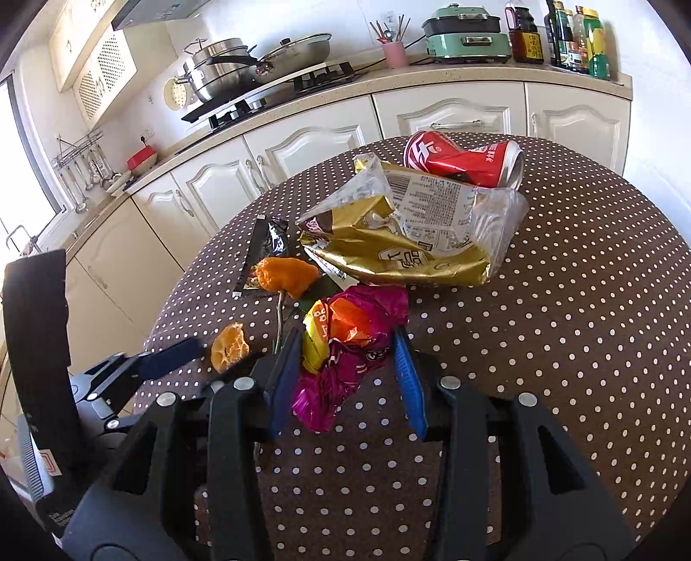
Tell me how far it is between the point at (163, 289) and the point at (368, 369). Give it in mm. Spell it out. One thousand four hundred fifty-three millimetres
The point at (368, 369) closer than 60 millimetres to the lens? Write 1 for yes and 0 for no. 0
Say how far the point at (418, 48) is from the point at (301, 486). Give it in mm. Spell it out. One thousand two hundred twenty-three millimetres
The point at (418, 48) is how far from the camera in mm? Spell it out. Seven hundred seventy millimetres
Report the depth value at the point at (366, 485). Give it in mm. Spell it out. Ninety-two millimetres
